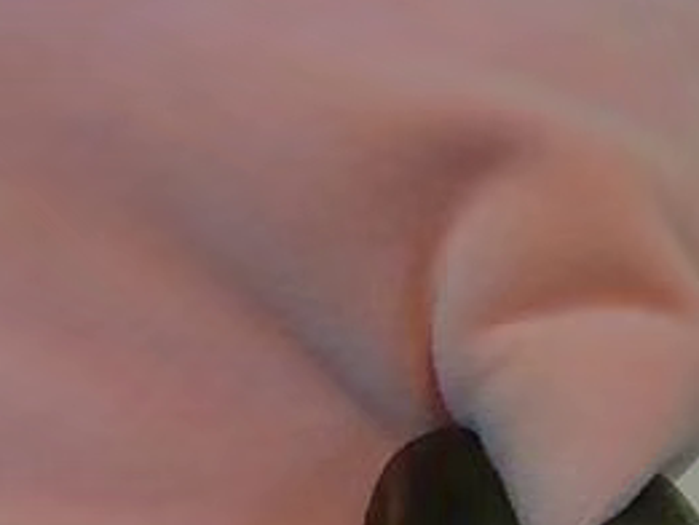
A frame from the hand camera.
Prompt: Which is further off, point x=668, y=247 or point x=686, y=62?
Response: point x=686, y=62

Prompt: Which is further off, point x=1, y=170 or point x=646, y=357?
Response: point x=1, y=170

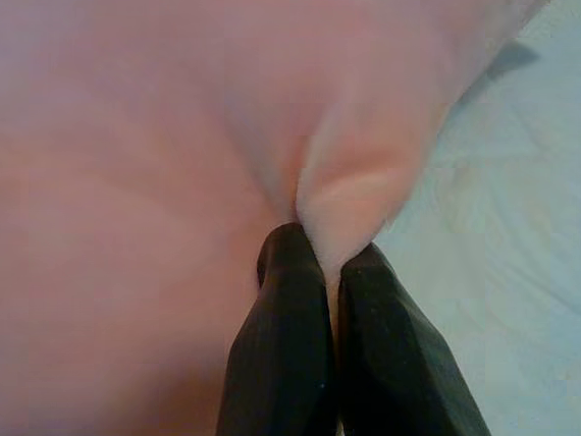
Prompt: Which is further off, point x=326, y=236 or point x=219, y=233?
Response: point x=219, y=233

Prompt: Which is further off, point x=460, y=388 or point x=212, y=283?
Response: point x=212, y=283

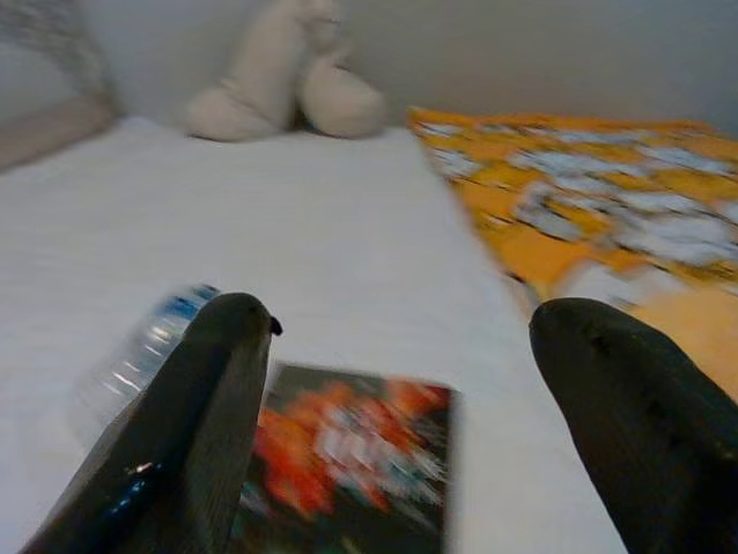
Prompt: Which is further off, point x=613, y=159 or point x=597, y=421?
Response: point x=613, y=159

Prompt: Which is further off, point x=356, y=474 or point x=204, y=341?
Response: point x=356, y=474

